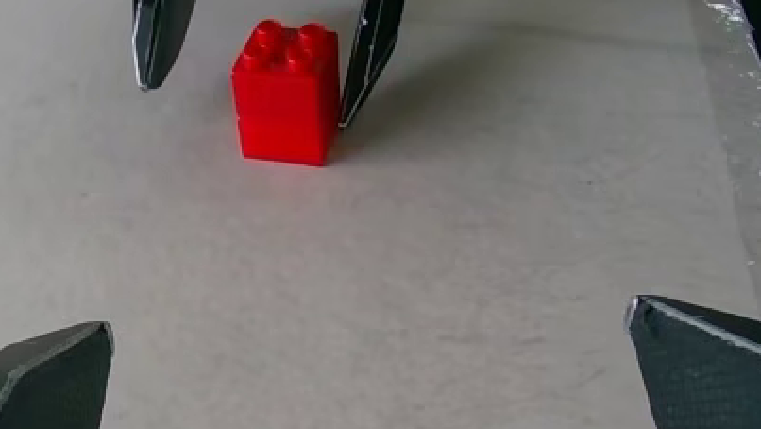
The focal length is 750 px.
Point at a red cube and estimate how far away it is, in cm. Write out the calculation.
Position in the image: (282, 89)
Endpoints: (285, 25), (285, 163)
Size in the image = 163 - 25 = 138 px
Actual size: about 4.7 cm
Depth = focal length * actual size / size in the image = 750 * 4.7 / 138 = 25.5 cm
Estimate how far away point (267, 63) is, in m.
0.246
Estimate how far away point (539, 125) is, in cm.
26.9
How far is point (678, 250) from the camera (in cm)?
22.5
